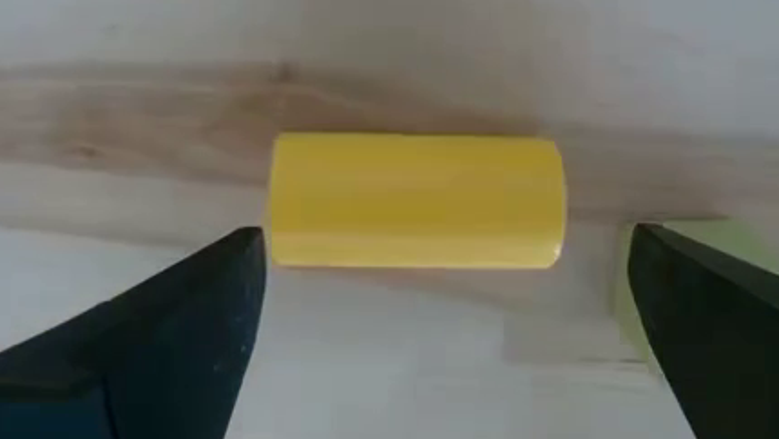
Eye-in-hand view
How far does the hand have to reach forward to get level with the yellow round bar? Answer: roughly 0.5 inches
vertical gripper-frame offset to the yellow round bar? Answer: up 0.2 inches
